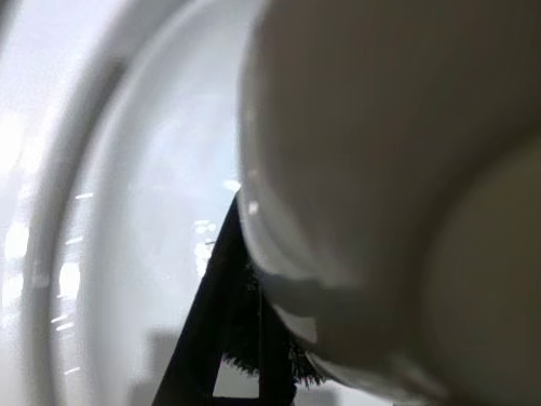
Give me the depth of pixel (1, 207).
That's 32 centimeters.

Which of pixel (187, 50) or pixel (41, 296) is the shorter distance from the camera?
Should be pixel (41, 296).

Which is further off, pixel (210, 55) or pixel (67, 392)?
Pixel (210, 55), by depth.

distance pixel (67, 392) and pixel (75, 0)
About 20 centimeters, straight-line.

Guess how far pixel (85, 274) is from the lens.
Looks like 39 centimeters.

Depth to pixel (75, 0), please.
Roughly 34 centimeters.

